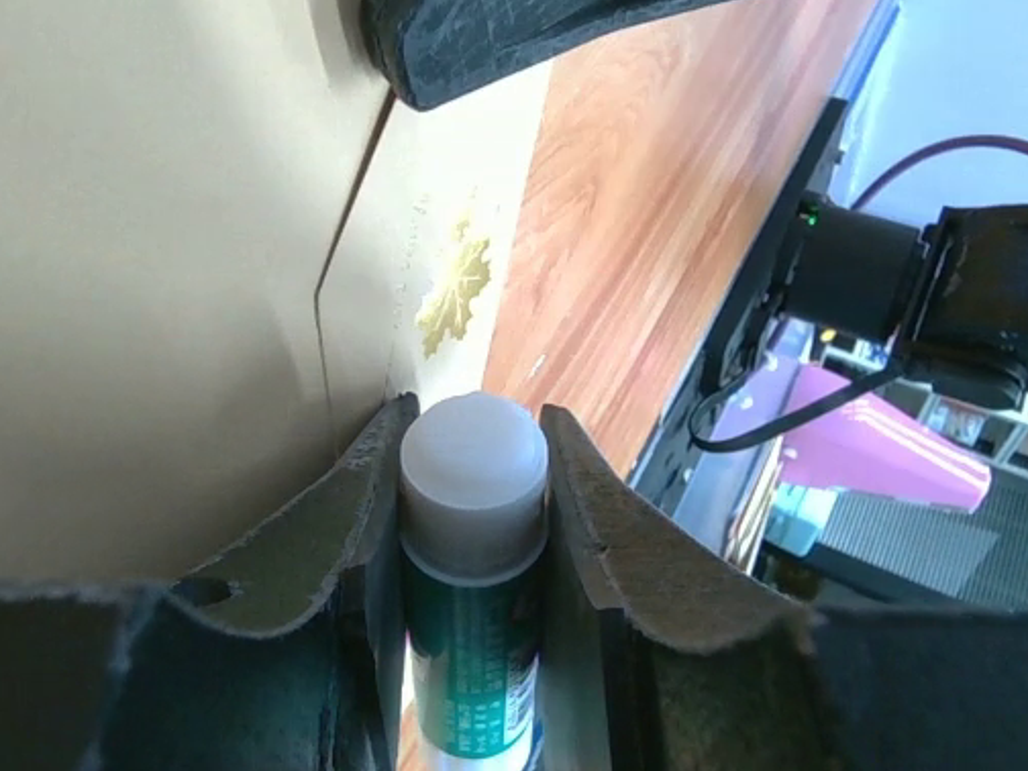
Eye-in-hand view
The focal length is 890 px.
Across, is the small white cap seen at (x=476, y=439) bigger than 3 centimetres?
Nope.
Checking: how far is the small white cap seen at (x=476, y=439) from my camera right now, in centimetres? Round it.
11 centimetres.
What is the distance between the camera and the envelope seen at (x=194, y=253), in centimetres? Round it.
10 centimetres.
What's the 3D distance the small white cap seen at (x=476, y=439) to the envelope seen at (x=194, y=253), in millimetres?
39 millimetres.
